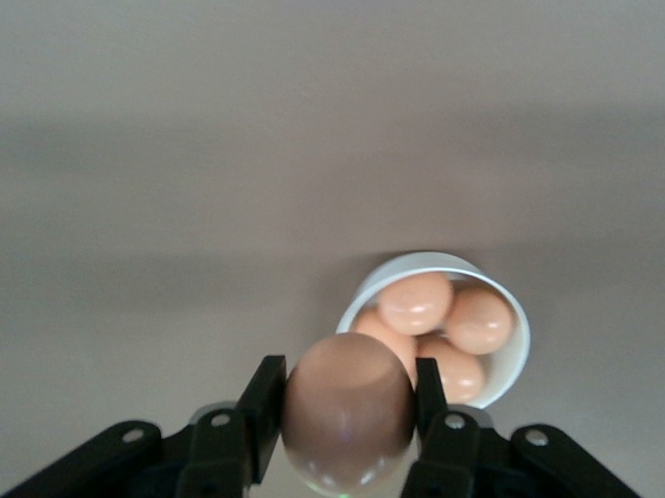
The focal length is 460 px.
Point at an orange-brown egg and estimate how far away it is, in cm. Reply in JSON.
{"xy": [480, 319], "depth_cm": 27.4}
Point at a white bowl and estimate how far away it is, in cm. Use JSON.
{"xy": [504, 364], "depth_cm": 29.4}
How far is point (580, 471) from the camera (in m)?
0.096
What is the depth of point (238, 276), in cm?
30.6
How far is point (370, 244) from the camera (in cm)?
30.1
